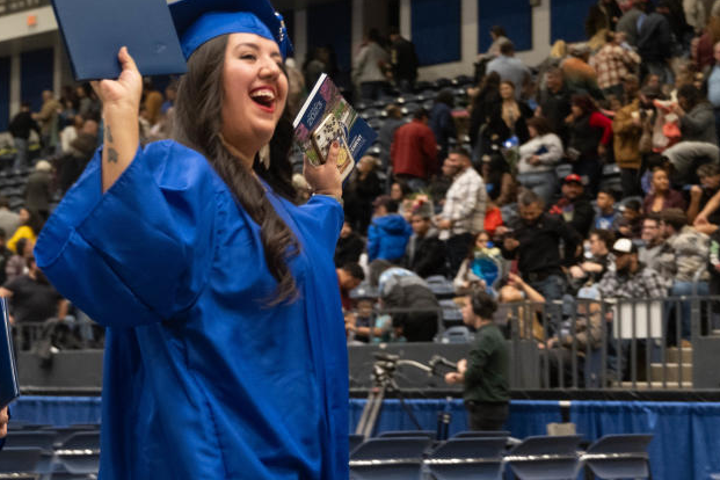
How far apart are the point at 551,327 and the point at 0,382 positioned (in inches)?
416

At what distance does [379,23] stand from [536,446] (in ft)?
66.9

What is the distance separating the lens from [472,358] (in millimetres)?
13357

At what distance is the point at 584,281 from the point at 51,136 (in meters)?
16.5

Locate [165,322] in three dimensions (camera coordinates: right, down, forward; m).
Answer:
(-0.36, 0.15, 3.06)

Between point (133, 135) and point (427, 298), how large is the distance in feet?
43.1

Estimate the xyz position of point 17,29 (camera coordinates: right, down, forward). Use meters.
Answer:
(-6.96, -4.28, 33.75)

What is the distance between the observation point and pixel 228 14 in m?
3.41

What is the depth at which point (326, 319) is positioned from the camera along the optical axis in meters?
3.22

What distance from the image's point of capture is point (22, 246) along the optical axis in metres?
21.8

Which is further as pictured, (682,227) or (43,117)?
(43,117)

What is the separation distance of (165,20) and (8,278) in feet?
60.6

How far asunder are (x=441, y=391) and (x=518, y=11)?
13163 millimetres

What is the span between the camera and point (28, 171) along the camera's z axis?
31086 millimetres

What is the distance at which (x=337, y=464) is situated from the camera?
3.17 metres

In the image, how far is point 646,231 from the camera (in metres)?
15.0

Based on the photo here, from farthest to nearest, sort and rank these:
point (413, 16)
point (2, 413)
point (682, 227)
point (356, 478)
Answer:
1. point (413, 16)
2. point (682, 227)
3. point (356, 478)
4. point (2, 413)

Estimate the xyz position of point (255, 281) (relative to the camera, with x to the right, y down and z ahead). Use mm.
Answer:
(-194, 77, 3084)

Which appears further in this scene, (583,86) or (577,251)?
(583,86)

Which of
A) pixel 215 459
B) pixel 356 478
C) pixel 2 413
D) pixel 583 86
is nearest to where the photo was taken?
pixel 215 459

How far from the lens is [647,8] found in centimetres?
2190

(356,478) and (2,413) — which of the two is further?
(356,478)

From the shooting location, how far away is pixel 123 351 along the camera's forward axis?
3.19 m
